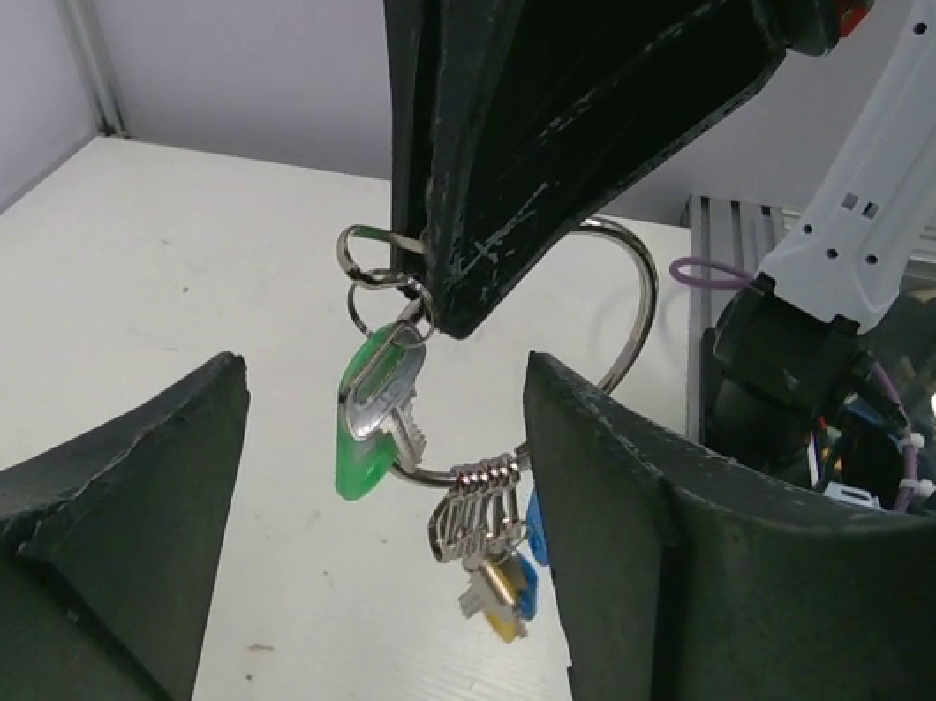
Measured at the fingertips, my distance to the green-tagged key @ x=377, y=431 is 15 millimetres.
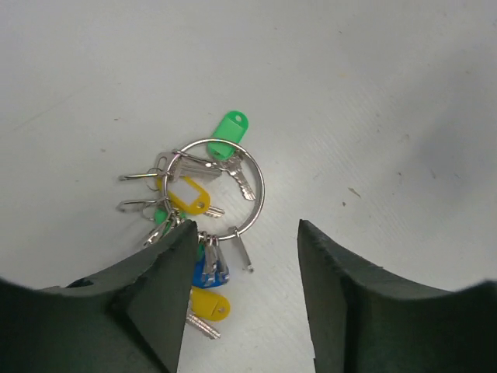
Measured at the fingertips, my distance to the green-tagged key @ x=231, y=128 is 133 millimetres.
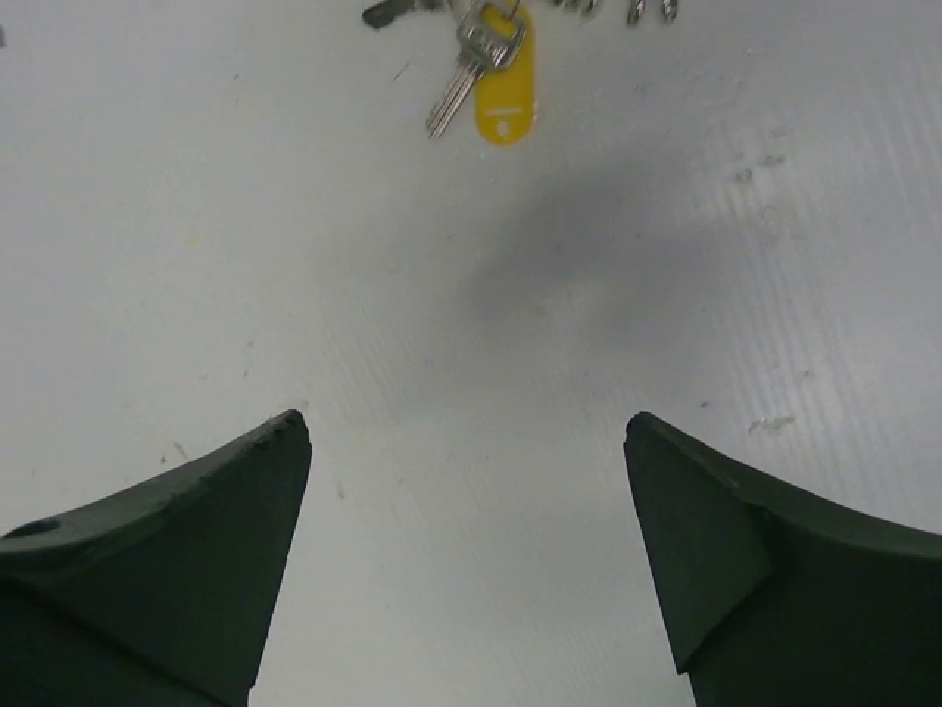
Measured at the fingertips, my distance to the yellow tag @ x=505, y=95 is 130 millimetres.
